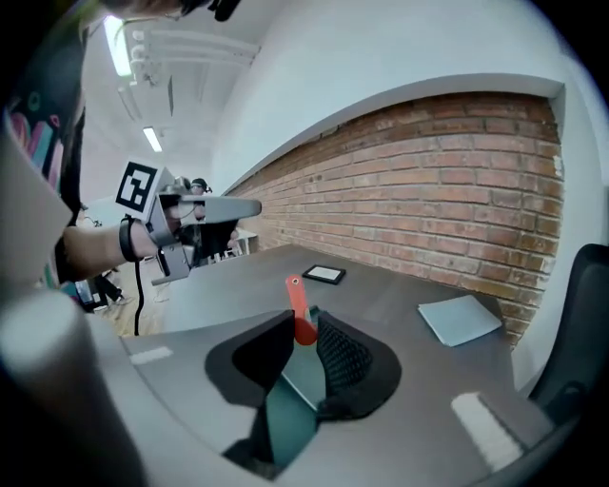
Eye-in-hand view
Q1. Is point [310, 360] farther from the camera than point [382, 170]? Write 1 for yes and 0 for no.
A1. 0

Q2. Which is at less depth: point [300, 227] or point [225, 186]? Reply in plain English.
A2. Point [300, 227] is closest.

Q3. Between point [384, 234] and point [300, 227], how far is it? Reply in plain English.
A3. I'd say 58.8 cm.

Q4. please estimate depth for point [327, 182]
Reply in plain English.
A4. Looks like 73.1 cm.

